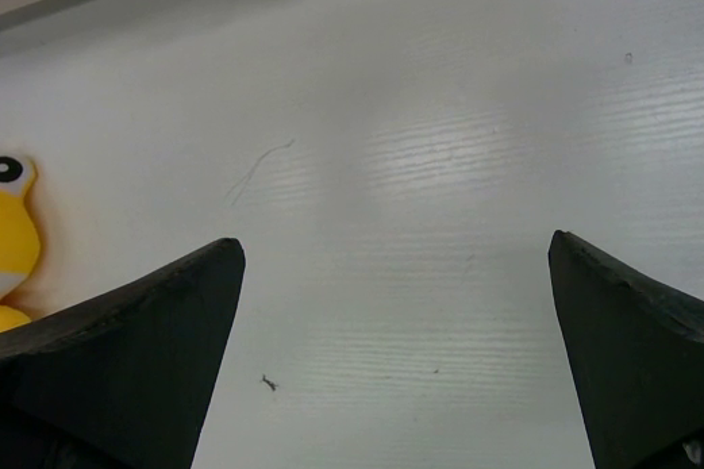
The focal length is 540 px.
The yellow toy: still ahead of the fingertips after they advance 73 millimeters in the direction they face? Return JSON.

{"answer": true}

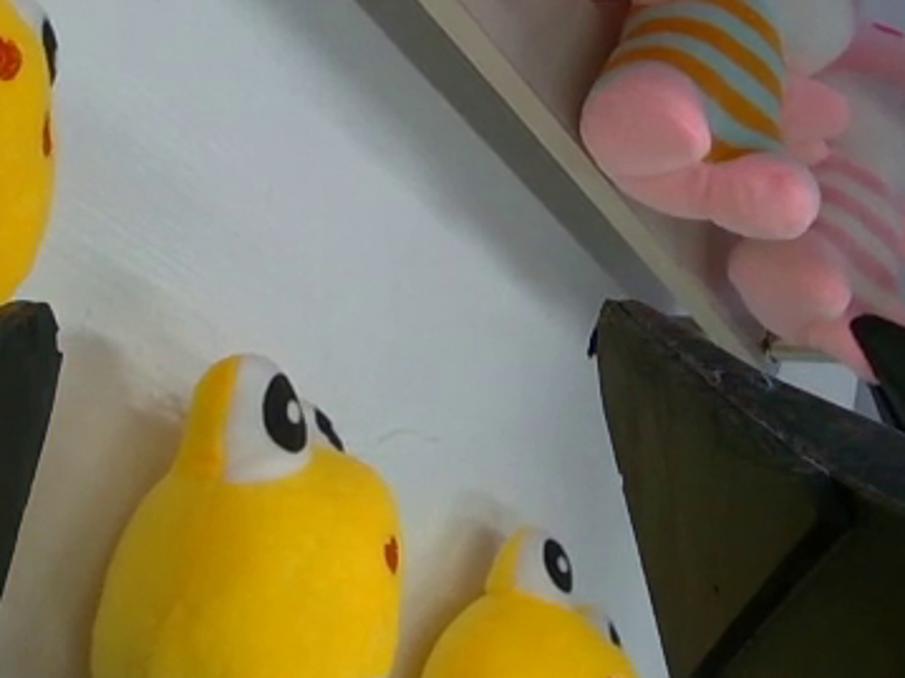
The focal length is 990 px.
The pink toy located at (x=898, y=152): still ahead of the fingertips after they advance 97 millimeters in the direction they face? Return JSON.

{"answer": true}

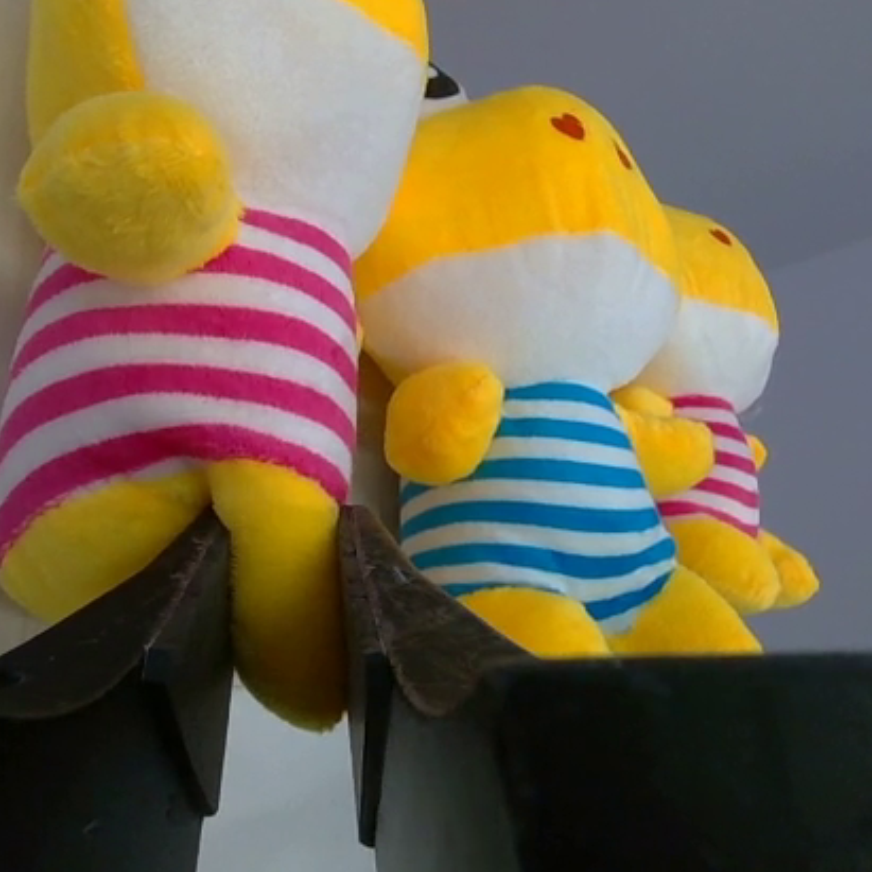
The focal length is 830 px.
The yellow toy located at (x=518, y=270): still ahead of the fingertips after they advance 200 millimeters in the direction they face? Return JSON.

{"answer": false}

